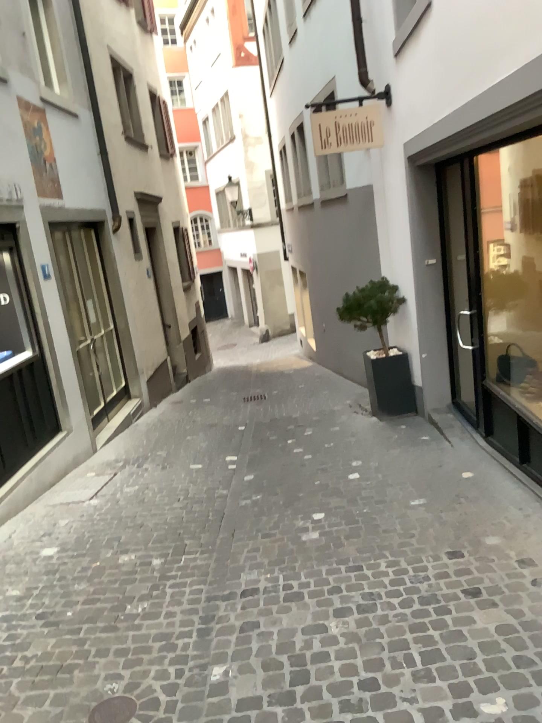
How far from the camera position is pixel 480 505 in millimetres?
3762

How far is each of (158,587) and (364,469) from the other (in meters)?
2.09

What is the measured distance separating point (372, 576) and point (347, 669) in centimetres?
73

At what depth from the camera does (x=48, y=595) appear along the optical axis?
336 centimetres

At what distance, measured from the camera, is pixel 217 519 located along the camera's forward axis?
423cm

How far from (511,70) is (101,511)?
3.98 m

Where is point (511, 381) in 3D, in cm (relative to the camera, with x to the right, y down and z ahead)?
(183, 17, 462)

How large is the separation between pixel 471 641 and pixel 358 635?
0.47 meters

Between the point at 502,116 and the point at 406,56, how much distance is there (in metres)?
1.92

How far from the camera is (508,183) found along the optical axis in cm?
458

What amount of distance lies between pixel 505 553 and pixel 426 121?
10.3 feet

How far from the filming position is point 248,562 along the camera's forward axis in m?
3.48

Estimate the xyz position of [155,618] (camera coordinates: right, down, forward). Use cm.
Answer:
(-58, 128, 300)

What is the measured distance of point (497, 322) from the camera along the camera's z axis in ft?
15.9

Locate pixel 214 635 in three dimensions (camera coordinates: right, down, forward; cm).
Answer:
(-26, 127, 278)

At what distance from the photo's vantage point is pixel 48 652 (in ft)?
9.15

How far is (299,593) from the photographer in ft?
9.95

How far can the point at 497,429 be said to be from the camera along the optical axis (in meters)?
4.68
